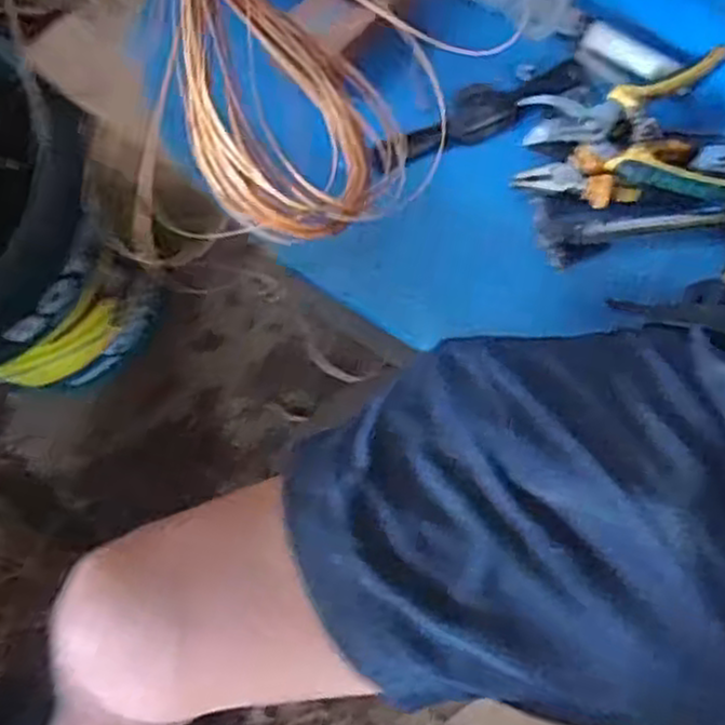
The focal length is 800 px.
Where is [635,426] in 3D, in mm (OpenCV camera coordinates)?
(134, 30, 389)

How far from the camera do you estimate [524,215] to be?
0.612 metres

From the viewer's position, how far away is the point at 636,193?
0.609m

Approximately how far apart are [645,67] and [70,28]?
18.82 inches

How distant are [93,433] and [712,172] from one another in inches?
27.19

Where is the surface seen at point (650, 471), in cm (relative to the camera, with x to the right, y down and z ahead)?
(13.5, 5.0, 37.4)

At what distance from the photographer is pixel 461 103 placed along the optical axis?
63.9 centimetres

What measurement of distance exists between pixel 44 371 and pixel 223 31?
0.460 m

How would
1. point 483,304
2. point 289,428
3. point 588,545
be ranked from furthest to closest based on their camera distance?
point 289,428, point 483,304, point 588,545

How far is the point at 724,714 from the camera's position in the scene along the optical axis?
0.398 metres

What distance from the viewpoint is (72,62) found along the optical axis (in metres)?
0.655

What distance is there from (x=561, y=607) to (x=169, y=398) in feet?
2.010

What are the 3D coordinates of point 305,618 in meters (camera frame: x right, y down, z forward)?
(-0.026, 0.118, 0.388)

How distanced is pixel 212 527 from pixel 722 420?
25.4cm

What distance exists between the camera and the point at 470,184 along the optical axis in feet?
2.026

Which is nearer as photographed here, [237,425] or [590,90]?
[590,90]

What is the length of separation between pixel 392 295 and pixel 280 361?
0.340 meters

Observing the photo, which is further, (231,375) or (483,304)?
(231,375)

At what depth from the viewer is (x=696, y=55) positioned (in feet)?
2.100

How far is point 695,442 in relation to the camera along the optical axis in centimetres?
37.6

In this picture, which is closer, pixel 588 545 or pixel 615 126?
pixel 588 545

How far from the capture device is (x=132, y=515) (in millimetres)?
890

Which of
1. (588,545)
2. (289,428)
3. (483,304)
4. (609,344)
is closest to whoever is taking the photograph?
(588,545)
